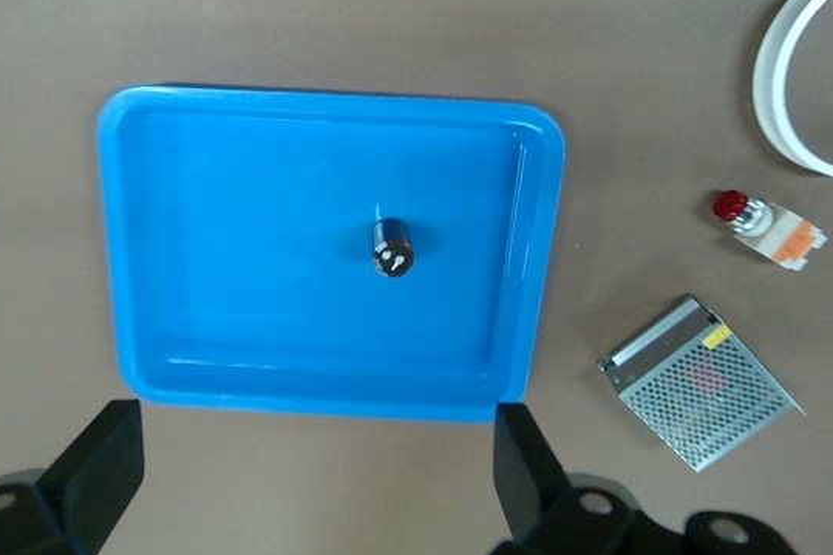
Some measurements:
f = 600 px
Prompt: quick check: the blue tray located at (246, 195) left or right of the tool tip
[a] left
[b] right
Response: a

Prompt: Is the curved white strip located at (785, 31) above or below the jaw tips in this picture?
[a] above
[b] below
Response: a

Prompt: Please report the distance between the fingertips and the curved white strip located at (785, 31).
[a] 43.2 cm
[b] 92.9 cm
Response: a

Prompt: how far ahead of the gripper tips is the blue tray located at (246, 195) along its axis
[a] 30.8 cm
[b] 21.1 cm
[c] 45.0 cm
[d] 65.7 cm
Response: a

